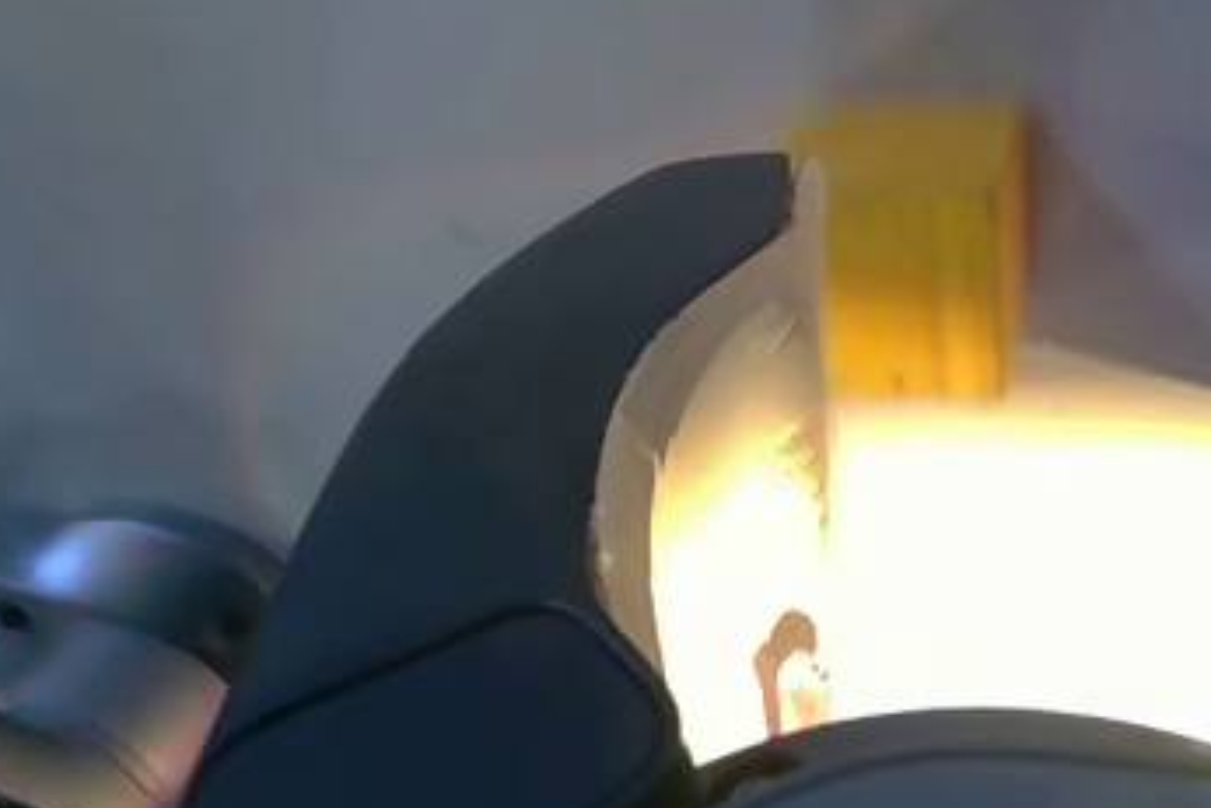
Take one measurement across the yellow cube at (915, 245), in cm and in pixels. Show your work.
Physical size ≈ 5.5 cm
Edges: (915, 103), (915, 400)
Size in pixels = 400 − 103 = 297 px
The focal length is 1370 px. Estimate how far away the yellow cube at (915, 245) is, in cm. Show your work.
Distance from the camera = focal length × physical size / size in pixels = 1370 × 5.5 / 297 = 25.4 cm
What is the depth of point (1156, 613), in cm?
30.6
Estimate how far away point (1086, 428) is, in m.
0.286
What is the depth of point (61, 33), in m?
0.300
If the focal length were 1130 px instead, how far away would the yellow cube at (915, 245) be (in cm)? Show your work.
Distance from the camera = focal length × physical size / size in pixels = 1130 × 5.5 / 297 = 20.9 cm
